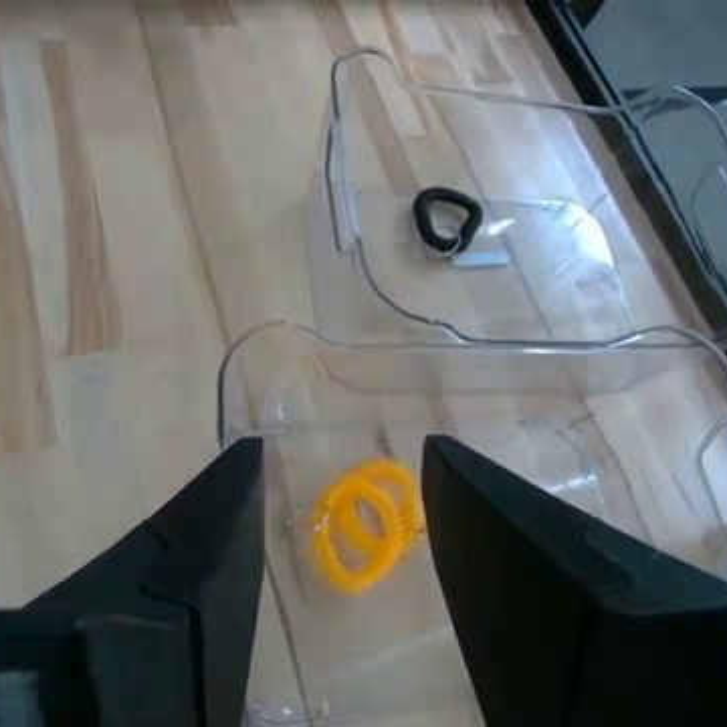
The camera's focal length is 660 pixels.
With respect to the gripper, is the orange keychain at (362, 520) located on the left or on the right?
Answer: right
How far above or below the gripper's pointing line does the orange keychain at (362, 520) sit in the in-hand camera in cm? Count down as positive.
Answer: 14.4
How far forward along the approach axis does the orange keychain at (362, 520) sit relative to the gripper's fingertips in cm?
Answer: 19.6
